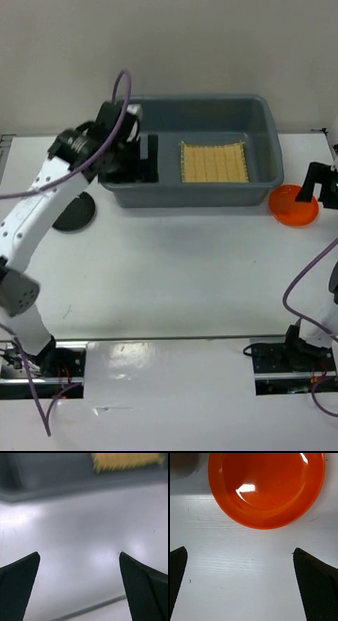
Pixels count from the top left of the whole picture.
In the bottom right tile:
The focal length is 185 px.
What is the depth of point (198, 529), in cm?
30.3
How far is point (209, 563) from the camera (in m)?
0.312
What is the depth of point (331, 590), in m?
0.082
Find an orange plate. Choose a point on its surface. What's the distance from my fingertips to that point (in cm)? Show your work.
Where the fingertips would meet: at (239, 551), depth ≈ 14.9 cm
Orange plate: at (267, 470), depth ≈ 24.9 cm
Forward = object depth − fingertip depth = 24.9 − 14.9 = 10.0 cm
Right of the fingertips ≈ 3.4 cm
Down from the fingertips ≈ -9.7 cm
Distance = √(forward² + right² + down²) = √(10.0² + 3.4² + (-9.7)²) = 14.3 cm
